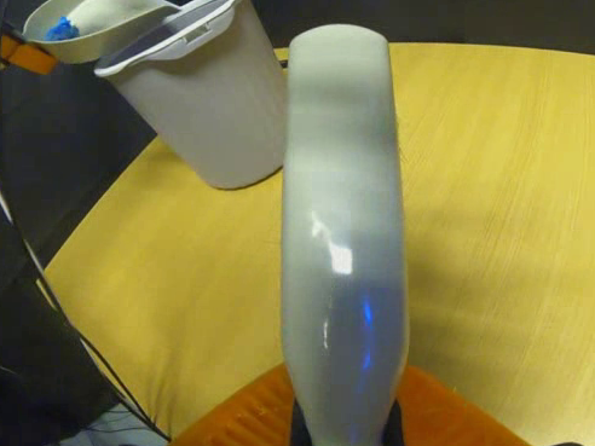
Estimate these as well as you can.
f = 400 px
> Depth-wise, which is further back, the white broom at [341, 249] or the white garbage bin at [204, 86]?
The white garbage bin.
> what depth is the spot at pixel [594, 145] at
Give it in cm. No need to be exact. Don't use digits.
Thirty-two centimetres.
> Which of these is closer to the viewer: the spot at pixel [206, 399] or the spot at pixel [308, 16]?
The spot at pixel [206, 399].
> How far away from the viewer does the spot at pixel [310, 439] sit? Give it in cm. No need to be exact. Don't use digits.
Nine centimetres.
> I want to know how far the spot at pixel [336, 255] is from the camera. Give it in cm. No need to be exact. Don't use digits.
Nine centimetres.
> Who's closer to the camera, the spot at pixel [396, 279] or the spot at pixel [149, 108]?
The spot at pixel [396, 279].
